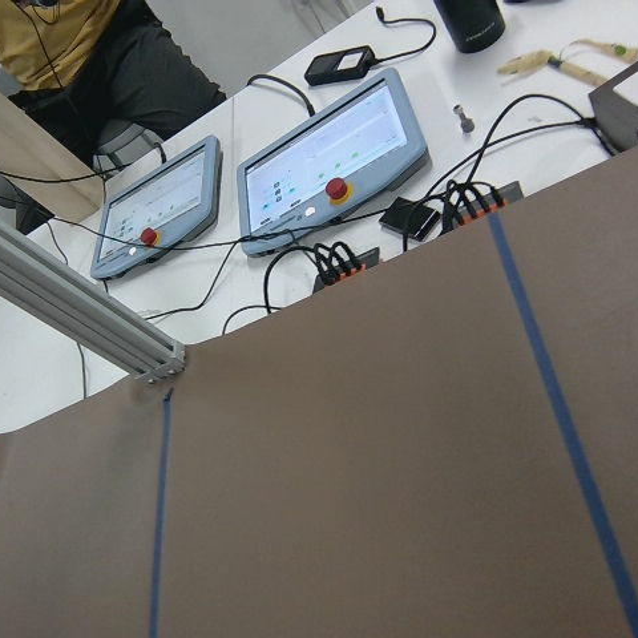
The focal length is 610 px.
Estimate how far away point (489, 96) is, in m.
0.796
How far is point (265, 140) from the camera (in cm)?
107.7
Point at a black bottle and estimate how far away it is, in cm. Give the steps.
Pixel: (475, 23)
Opposite edges: (447, 26), (504, 26)
Apparent size = 504 − 447 = 57 px
Actual size ≈ 7.7 cm
Depth = focal length × actual size / apparent size = 610 × 7.7 / 57 = 82.4 cm
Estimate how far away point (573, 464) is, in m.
0.422
